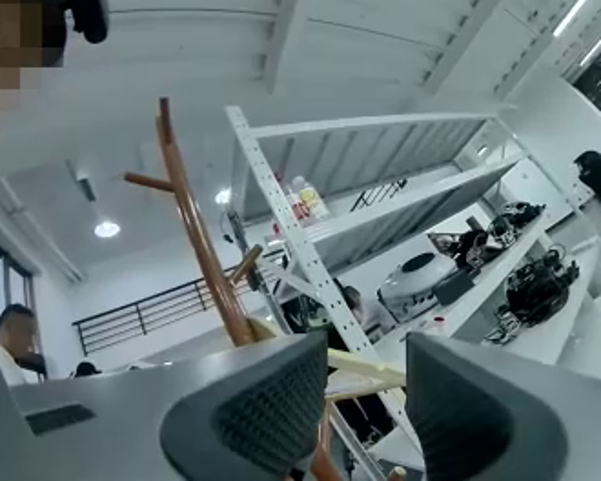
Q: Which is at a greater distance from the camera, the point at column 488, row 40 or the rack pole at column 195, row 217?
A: point at column 488, row 40
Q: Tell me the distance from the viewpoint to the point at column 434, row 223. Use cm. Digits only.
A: 165.6
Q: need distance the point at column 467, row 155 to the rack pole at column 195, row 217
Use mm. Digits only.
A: 2337
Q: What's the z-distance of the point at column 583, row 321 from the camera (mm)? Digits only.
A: 1235
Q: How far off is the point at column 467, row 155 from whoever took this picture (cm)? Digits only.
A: 201.5
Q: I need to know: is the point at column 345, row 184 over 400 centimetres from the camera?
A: No.
